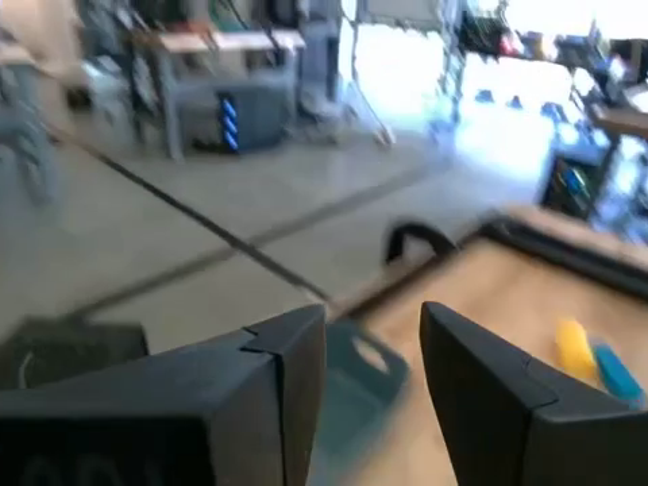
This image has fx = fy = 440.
Range to the spot at pixel (404, 393)?
(1) 0.20 m
(2) 0.11 m
(3) 0.35 m
Answer: 3
At what distance from the camera does the spot at pixel (131, 170) appear?
(1) 0.91 m
(2) 3.16 m
(3) 1.37 m
(4) 2.08 m
Answer: 2
depth check: the spot at pixel (357, 238) vs the spot at pixel (466, 53), which is farther
(1) the spot at pixel (357, 238)
(2) the spot at pixel (466, 53)
Answer: 2
Looking at this photo, what's the depth of the spot at pixel (222, 135)?
(1) 1.70 m
(2) 3.40 m
Answer: 2
which of the spot at pixel (474, 114) and the spot at pixel (85, 288) does the camera see from farther away
(1) the spot at pixel (85, 288)
(2) the spot at pixel (474, 114)
Answer: 2
what is distance between the spot at pixel (85, 288) and the spot at pixel (466, 53)
(1) 2.40 m
(2) 3.74 m
Answer: 2
